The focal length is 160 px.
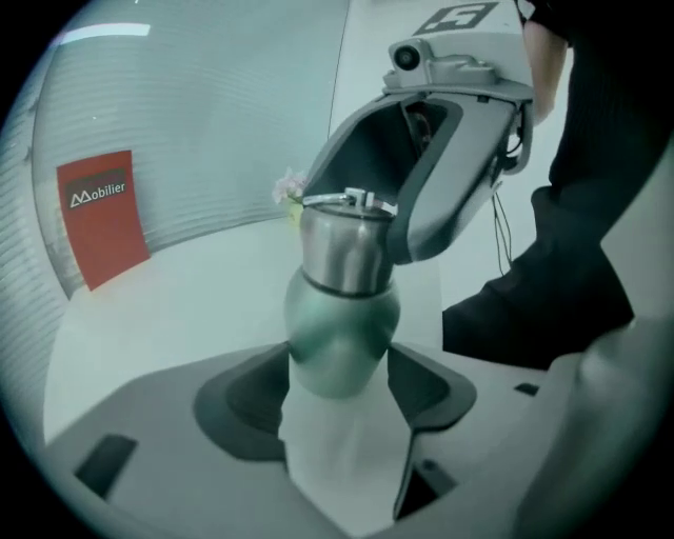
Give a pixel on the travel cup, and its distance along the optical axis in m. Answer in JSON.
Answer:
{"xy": [340, 338], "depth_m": 0.068}

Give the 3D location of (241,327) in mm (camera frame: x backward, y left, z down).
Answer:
(-171, 118, 74)

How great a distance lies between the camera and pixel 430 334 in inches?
7.58

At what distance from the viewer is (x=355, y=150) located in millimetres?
108

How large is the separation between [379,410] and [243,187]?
64.5cm

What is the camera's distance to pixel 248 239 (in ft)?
1.313

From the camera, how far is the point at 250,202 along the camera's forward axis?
510 millimetres

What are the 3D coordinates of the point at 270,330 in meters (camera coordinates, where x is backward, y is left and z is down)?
(-0.179, 0.083, 0.076)

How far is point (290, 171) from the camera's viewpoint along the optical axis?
435mm

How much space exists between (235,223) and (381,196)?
1.797 feet

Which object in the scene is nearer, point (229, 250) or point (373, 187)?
point (373, 187)

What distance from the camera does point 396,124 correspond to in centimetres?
10.3

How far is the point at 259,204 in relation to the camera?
54.7cm

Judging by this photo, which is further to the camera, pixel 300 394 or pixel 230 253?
pixel 230 253

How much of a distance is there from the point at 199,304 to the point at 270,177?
53.5cm

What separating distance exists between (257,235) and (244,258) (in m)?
0.147

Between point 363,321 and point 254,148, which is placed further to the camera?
point 254,148

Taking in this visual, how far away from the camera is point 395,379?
6.3cm
